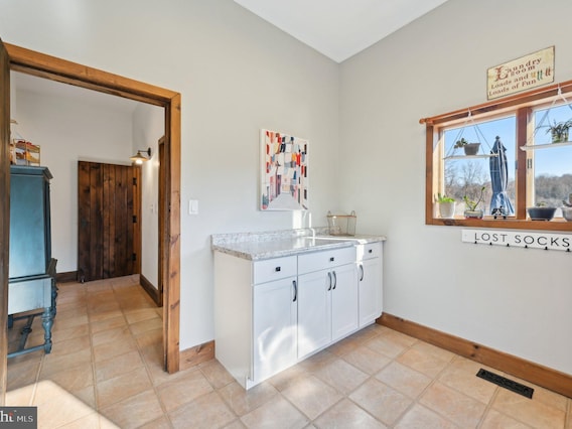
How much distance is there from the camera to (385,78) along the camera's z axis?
107 inches

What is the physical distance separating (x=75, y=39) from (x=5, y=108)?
56cm

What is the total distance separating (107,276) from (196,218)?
140 inches

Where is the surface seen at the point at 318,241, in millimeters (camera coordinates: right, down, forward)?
(291, 235, 2324)

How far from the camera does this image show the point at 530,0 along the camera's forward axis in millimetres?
1852

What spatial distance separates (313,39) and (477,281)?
2.77m

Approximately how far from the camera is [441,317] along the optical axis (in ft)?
7.54

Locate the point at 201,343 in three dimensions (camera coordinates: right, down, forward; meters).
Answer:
(-0.66, 1.03, 2.11)

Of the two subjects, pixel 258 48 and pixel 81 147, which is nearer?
pixel 258 48

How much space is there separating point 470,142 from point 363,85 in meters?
1.30

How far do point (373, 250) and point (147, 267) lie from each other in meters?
3.17

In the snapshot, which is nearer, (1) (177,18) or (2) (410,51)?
(1) (177,18)

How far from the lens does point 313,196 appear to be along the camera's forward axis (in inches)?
116

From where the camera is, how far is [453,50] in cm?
223

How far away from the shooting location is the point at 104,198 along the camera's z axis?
4564mm

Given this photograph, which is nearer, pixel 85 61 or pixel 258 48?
pixel 85 61

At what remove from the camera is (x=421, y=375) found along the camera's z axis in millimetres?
1918

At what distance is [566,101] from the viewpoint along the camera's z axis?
1.75 meters

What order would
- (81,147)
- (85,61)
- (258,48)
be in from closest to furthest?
(85,61), (258,48), (81,147)

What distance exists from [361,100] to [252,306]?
2477 mm

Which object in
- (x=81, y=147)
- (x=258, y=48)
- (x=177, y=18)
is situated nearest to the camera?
(x=177, y=18)

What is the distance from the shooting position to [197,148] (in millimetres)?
2090

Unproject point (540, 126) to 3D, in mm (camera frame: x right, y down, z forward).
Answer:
(1844, -638, 1886)
